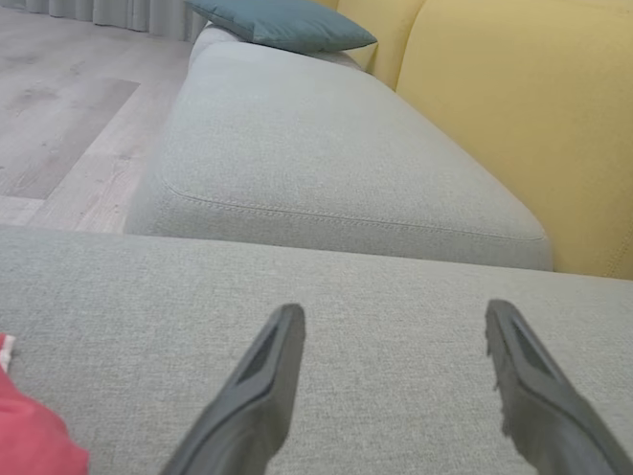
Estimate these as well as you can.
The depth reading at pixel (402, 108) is 1133 millimeters.
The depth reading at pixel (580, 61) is 698 millimeters.
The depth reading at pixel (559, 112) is 724 millimeters.
